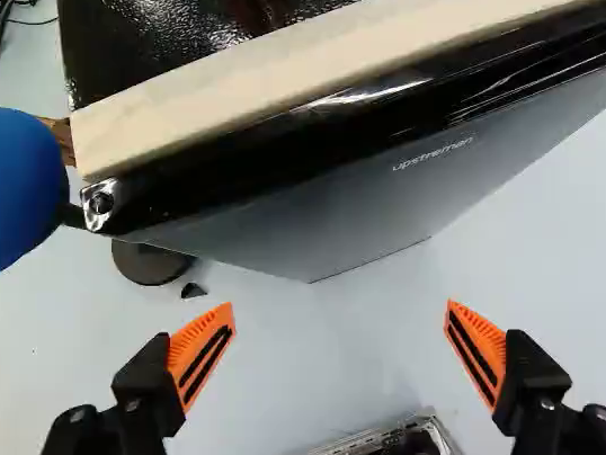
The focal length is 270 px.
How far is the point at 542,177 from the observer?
2.906 feet

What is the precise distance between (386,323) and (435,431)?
0.319 m

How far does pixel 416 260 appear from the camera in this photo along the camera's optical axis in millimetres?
882

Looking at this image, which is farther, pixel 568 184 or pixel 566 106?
pixel 568 184

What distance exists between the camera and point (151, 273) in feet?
3.072

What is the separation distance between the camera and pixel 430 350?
801 mm

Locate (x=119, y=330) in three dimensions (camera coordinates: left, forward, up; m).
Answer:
(0.632, 0.986, -0.362)

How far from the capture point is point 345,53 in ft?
0.568

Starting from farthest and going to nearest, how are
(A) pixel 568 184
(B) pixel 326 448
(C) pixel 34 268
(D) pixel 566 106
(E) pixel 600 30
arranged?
1. (C) pixel 34 268
2. (A) pixel 568 184
3. (B) pixel 326 448
4. (D) pixel 566 106
5. (E) pixel 600 30

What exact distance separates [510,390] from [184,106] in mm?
233

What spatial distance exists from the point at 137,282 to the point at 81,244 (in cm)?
34.7

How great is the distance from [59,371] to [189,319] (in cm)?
50.0

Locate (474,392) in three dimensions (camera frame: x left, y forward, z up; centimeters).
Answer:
(-54.3, 74.9, -52.3)

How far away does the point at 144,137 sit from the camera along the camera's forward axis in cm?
18.5

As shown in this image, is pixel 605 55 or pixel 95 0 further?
pixel 95 0

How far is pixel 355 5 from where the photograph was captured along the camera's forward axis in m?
0.183

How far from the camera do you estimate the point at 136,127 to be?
0.189 meters
